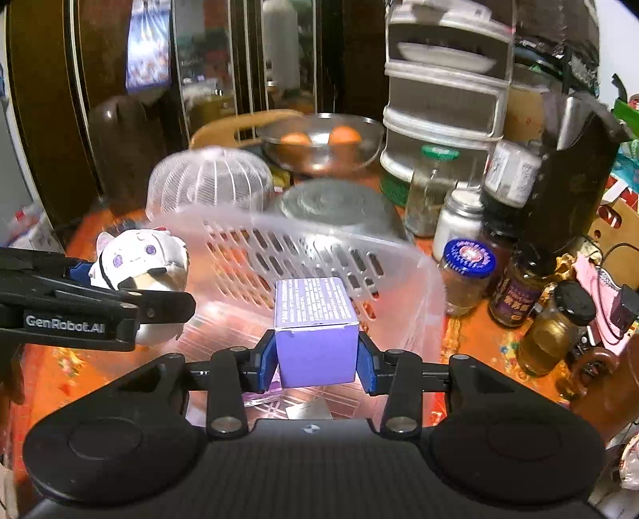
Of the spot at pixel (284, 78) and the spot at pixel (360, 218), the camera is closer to the spot at pixel (360, 218).
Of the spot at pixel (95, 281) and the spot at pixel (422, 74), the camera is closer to the spot at pixel (95, 281).
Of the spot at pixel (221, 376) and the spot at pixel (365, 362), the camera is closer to the spot at pixel (221, 376).
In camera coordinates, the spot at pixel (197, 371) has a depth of 3.4 inches.
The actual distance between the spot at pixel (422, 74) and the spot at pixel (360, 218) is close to 10.6 inches.
